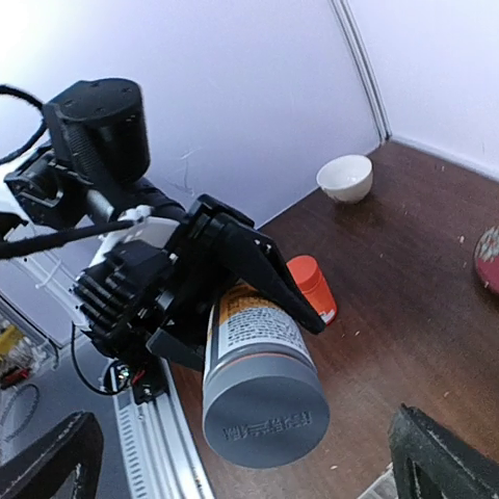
Input: Along the line the hand is pointing, how far ahead of the fingertips does the grey cap at (266, 411) lie?
Output: 1.0 in more.
Input: What lateral offset separates the grey cap at (266, 411) from the gripper's fingertips?
Output: Roughly 0.3 in to the right.
